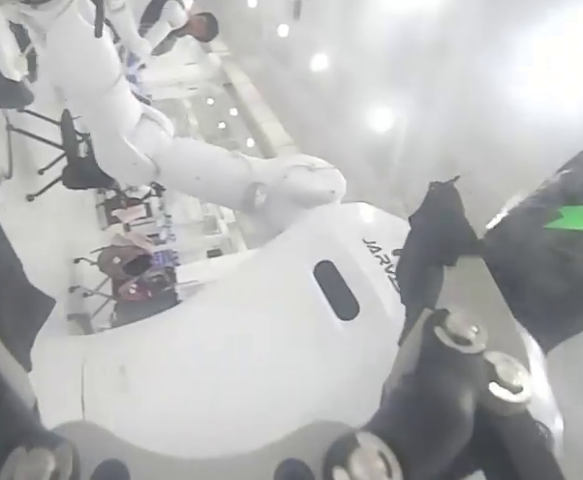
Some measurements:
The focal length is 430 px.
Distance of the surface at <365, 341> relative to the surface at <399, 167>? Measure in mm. Roughly 4945 millimetres.
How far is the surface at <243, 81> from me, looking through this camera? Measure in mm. Estimated at 6817 millimetres.
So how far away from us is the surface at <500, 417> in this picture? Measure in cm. The surface at <500, 417> sits about 9.1 centimetres away.
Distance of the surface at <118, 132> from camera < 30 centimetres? no
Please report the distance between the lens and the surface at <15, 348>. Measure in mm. Depth: 85 millimetres.
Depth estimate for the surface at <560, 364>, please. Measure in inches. The surface at <560, 364> sits about 157.6 inches away.
